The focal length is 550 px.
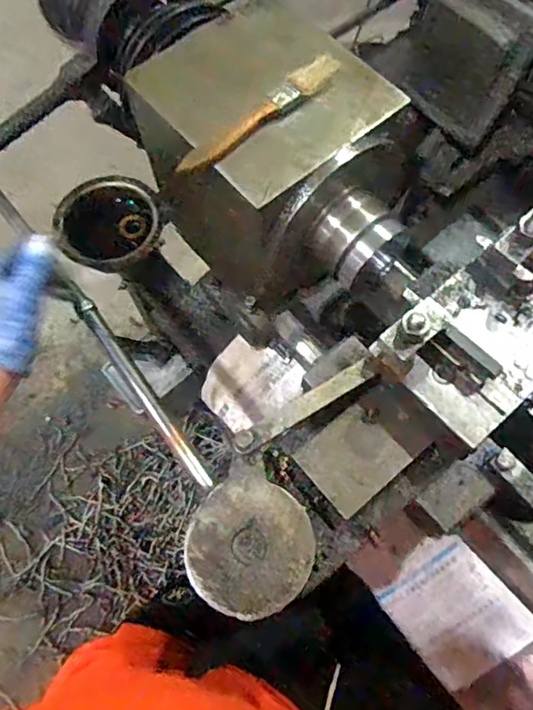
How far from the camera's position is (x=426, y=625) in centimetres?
54.0

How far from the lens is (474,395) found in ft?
1.42

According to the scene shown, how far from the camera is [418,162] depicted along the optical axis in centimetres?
68.5

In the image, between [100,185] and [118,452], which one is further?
[118,452]

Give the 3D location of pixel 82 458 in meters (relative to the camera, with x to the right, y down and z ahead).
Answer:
(-0.464, 0.262, 1.376)

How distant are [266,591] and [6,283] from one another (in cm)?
32.9

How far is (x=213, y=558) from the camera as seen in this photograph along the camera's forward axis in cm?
41.9

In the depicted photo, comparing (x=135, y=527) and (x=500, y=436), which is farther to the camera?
(x=135, y=527)

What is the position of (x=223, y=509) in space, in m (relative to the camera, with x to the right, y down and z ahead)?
(-0.034, 0.123, 0.436)

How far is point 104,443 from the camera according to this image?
4.578ft

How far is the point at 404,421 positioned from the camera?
1.519 feet

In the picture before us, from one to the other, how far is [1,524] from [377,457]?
3.780ft

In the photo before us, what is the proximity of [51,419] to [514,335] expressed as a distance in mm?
1209

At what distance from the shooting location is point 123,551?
1.25m

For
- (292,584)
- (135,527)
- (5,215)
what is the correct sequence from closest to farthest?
(292,584) → (5,215) → (135,527)

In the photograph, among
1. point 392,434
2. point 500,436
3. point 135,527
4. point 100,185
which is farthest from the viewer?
point 135,527

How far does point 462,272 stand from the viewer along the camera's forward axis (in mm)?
472

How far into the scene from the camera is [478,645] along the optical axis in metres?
0.52

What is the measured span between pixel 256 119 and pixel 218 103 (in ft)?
0.30

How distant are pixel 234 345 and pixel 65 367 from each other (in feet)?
3.21

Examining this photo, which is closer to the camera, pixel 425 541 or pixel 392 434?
pixel 392 434

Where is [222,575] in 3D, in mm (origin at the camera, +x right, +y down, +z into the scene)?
(-34, 167, 414)

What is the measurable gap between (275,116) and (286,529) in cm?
31.8
